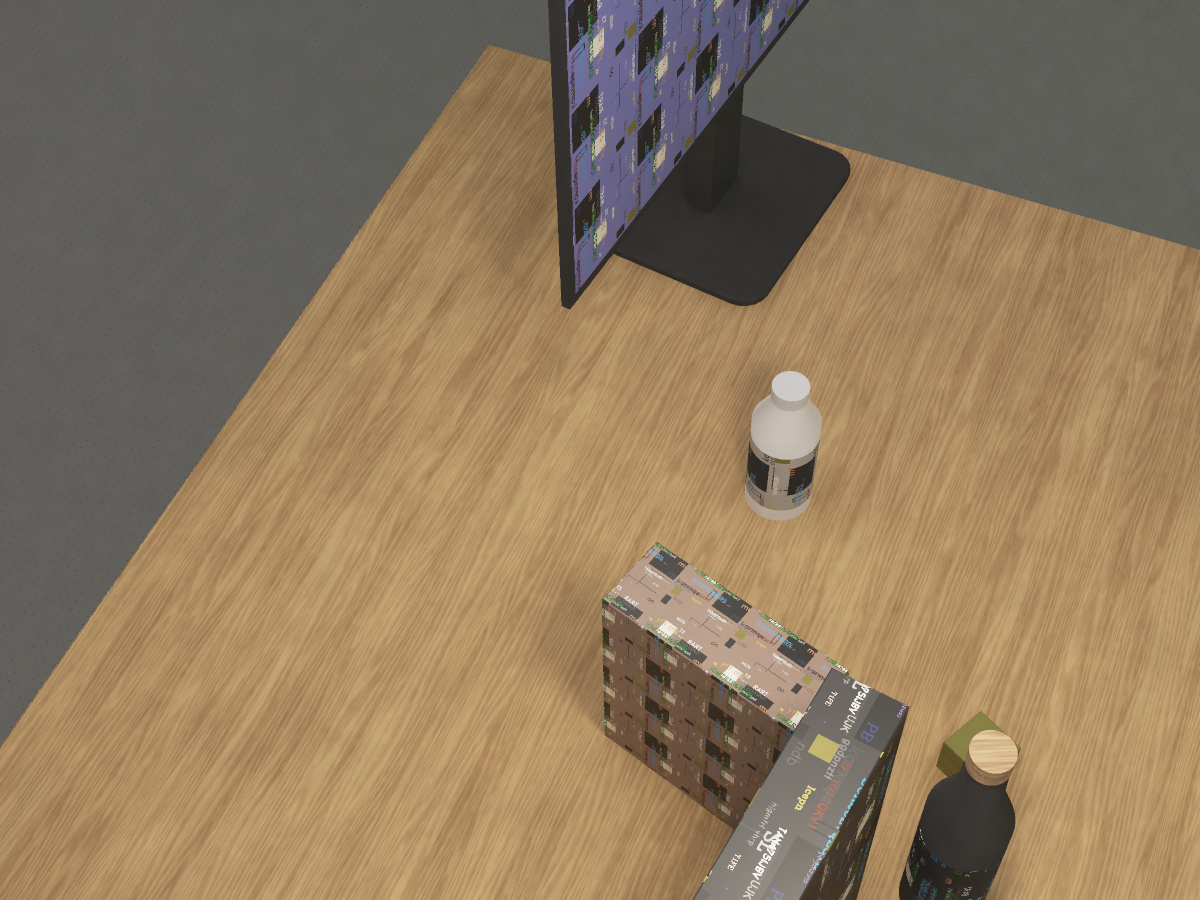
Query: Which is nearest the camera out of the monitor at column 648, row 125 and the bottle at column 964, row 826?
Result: The bottle.
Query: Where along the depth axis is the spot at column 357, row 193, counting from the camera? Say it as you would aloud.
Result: Three hundred centimetres.
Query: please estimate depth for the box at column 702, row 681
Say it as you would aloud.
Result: One hundred nineteen centimetres.
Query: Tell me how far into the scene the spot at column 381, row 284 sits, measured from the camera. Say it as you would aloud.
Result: One hundred sixty-five centimetres.
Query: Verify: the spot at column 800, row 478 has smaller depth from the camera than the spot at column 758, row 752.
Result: No.
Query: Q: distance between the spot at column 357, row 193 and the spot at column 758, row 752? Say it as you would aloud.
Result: One hundred ninety-seven centimetres.
